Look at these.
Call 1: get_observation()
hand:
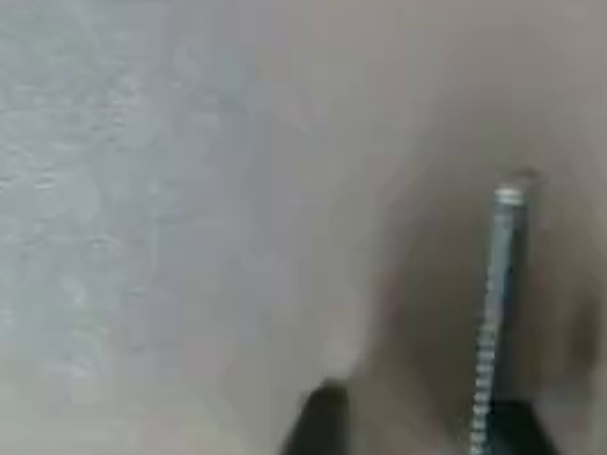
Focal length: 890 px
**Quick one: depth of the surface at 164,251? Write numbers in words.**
Sixteen centimetres.

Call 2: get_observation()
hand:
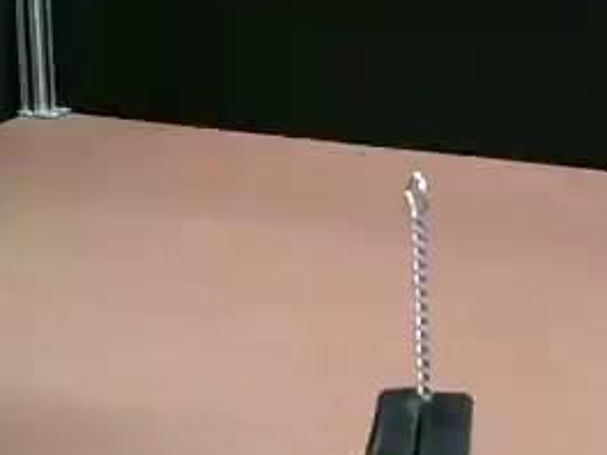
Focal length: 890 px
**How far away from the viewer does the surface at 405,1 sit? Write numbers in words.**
One hundred thirty-five centimetres.

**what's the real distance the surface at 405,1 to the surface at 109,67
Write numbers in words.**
Fifty-one centimetres.

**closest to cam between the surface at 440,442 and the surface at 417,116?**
The surface at 440,442.

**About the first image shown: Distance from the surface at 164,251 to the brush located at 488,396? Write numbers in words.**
Six centimetres.

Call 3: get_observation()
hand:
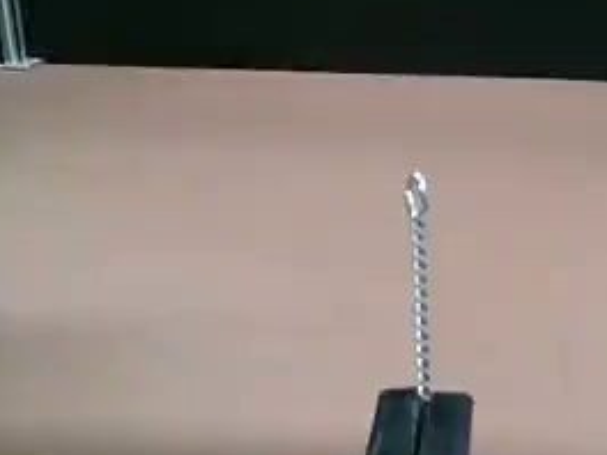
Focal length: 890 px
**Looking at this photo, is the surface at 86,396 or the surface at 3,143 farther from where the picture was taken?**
The surface at 3,143.

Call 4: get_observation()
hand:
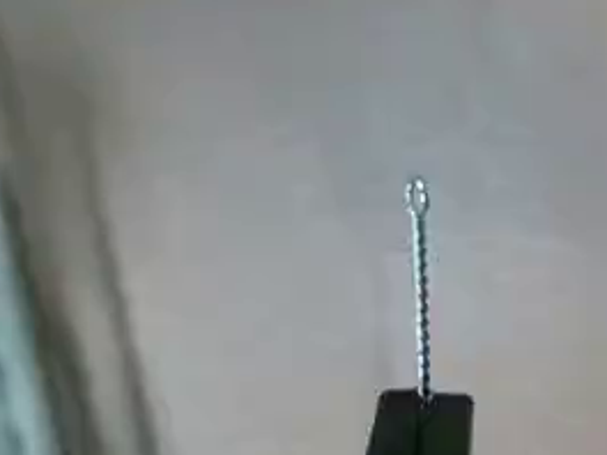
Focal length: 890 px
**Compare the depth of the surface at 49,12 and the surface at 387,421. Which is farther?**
The surface at 49,12.

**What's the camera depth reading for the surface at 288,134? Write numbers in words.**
Twenty-two centimetres.

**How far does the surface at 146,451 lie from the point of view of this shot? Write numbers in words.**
Thirty-one centimetres.

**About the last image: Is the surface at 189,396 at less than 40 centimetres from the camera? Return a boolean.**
True

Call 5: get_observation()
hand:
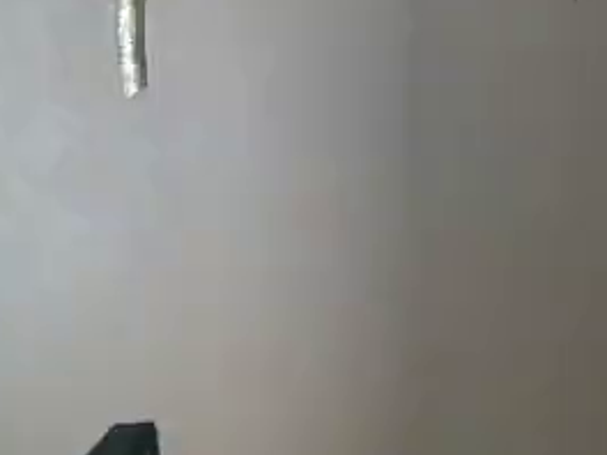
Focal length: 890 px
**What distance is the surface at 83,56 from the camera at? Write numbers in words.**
Sixty-two centimetres.

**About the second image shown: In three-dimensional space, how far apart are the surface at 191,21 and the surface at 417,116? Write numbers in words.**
Thirty-nine centimetres.

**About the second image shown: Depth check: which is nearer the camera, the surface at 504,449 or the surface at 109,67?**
The surface at 504,449.

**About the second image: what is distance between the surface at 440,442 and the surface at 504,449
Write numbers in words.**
Fifty-nine centimetres.

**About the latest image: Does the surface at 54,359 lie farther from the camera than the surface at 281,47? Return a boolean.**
True

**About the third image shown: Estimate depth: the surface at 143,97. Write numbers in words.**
One hundred thirty-two centimetres.

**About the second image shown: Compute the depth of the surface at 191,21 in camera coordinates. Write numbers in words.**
One hundred forty-seven centimetres.

